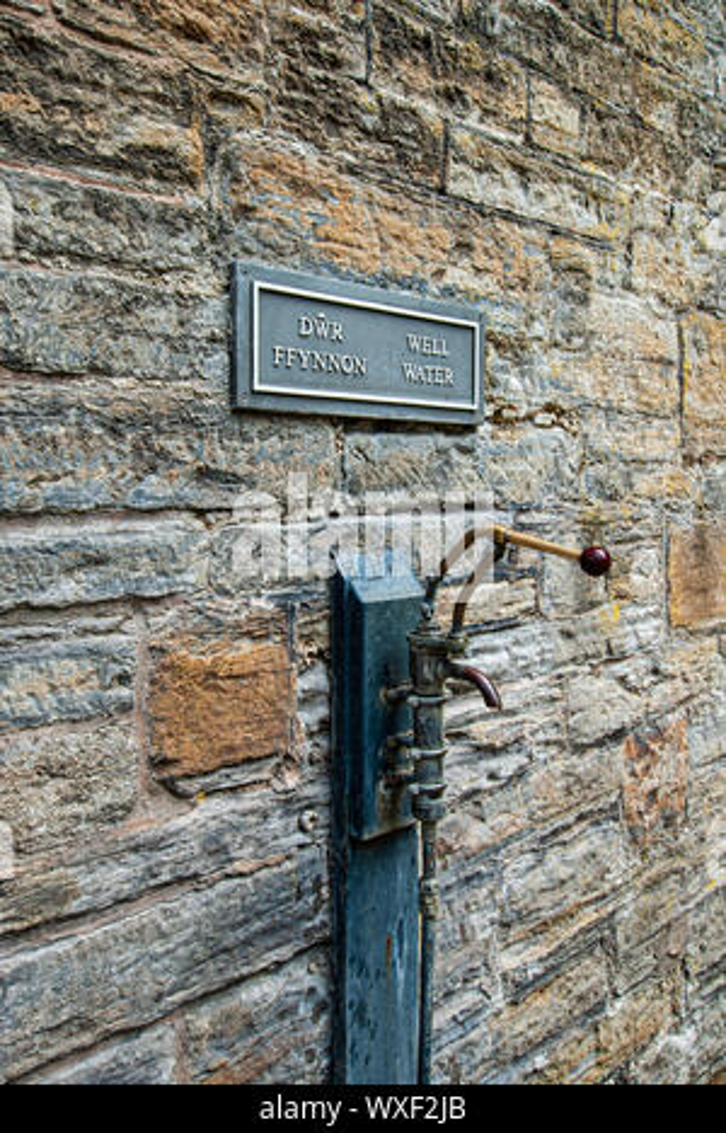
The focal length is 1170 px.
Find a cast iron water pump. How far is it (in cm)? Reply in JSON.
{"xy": [398, 800], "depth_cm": 180.1}
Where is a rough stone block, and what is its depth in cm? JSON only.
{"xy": [533, 187], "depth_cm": 204.4}
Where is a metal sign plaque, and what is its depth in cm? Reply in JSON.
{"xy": [354, 349], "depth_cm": 175.5}
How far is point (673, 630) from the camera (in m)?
2.415
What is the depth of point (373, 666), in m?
1.771
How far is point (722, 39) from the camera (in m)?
2.471
